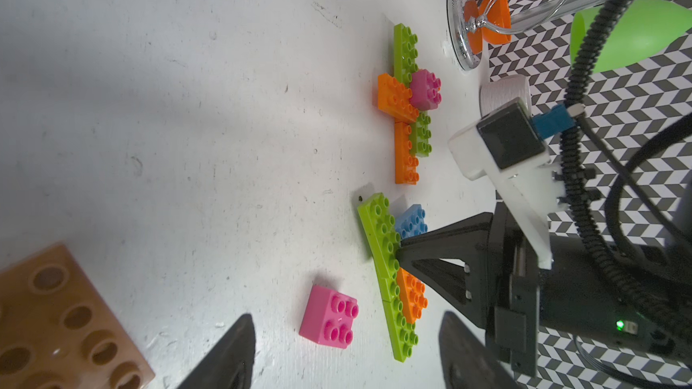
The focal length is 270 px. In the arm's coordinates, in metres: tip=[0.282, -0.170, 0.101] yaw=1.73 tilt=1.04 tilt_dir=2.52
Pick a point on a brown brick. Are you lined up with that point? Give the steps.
Brown brick: pixel (35, 323)
Going straight down, the gripper lands at: (219, 281)
Error right in the image ≈ -0.068 m
Error up in the image ≈ 0.001 m
Image right, in the arm's axes = (cos(yaw), sin(yaw)) = (cos(1.73), sin(1.73)) = (-0.159, 0.987)
Image up, in the arm's axes = (-sin(yaw), cos(yaw)) = (-0.987, -0.159)
Move = error right × image right + error up × image up = -0.068 × (-0.159, 0.987) + 0.001 × (-0.987, -0.159) = (0.010, -0.067) m
Target = tip + move = (0.282, -0.170) + (0.010, -0.067) = (0.292, -0.237) m
Length of the move = √(0.010² + (-0.067)²) = 0.068 m
Lined up (within 0.02 m)? 0.068 ≥ 0.02, so no
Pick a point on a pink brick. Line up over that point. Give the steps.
Pink brick: pixel (328, 317)
Going straight down, the gripper lands at: (219, 281)
Error right in the image ≈ 0.071 m
Error up in the image ≈ -0.031 m
Image right, in the arm's axes = (cos(yaw), sin(yaw)) = (cos(1.73), sin(1.73)) = (-0.159, 0.987)
Image up, in the arm's axes = (-sin(yaw), cos(yaw)) = (-0.987, -0.159)
Move = error right × image right + error up × image up = 0.071 × (-0.159, 0.987) + (-0.031) × (-0.987, -0.159) = (0.019, 0.075) m
Target = tip + move = (0.282, -0.170) + (0.019, 0.075) = (0.301, -0.095) m
Length of the move = √(0.019² + 0.075²) = 0.077 m
Lined up before moving (within 0.02 m)? 0.077 ≥ 0.02, so no
